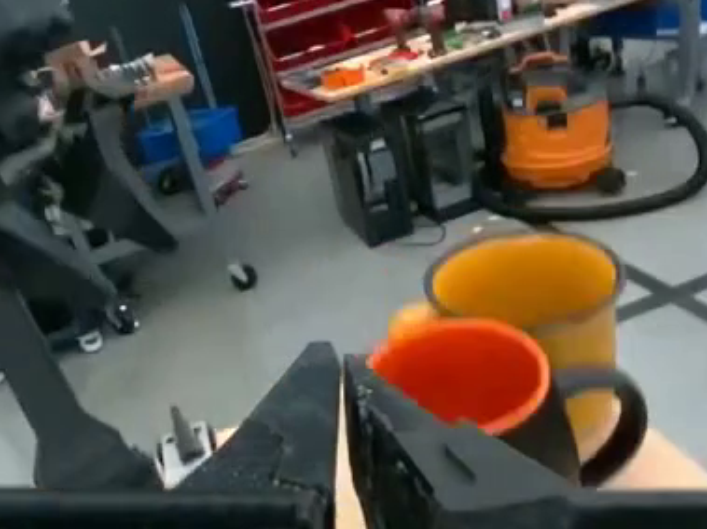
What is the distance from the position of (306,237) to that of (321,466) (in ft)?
9.826

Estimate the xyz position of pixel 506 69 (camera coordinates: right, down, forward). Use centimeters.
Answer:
(68.4, -89.1, 286.9)

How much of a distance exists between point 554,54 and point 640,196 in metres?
0.742

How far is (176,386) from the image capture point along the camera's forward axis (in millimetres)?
2162

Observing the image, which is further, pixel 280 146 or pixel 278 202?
pixel 280 146

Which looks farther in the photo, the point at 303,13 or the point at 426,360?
the point at 303,13

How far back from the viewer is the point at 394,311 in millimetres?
2328

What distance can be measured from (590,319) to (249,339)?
82.57 inches

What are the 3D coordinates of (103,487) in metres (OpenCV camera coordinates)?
(-0.180, 0.161, 0.414)

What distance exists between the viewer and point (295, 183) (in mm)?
3744

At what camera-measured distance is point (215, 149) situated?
356.4cm

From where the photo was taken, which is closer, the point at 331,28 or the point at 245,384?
the point at 245,384

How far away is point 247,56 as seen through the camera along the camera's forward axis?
13.517ft

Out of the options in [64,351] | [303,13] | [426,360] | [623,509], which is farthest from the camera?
[303,13]

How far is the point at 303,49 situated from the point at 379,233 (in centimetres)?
184.6

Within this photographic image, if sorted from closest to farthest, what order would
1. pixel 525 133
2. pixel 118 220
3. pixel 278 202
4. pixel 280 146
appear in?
pixel 118 220
pixel 525 133
pixel 278 202
pixel 280 146

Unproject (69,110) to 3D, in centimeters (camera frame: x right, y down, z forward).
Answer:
(-14.6, -7.9, 29.3)

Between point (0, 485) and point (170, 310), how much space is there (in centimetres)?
102.6

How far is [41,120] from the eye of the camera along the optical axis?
0.871 ft

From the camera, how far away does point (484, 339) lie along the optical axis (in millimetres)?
318

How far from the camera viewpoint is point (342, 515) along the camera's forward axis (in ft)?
1.189

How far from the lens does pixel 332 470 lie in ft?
0.211

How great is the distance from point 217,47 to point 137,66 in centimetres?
152.8
